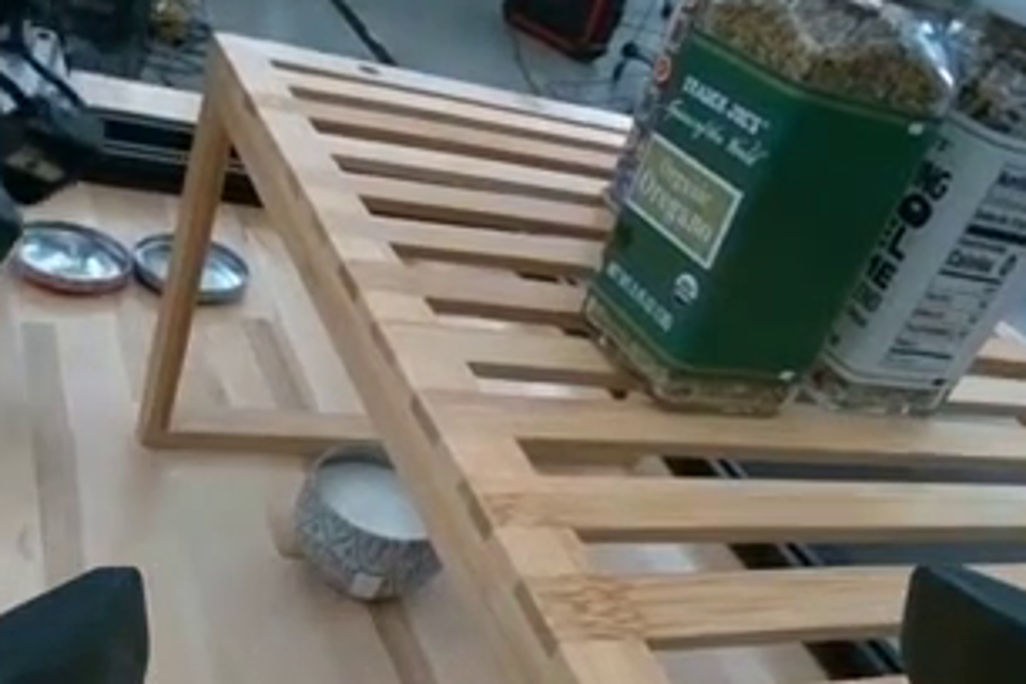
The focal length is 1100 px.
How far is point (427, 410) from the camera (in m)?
0.21
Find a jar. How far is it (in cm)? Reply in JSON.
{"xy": [809, 95], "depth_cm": 20.8}
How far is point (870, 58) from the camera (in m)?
0.21
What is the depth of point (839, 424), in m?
0.27
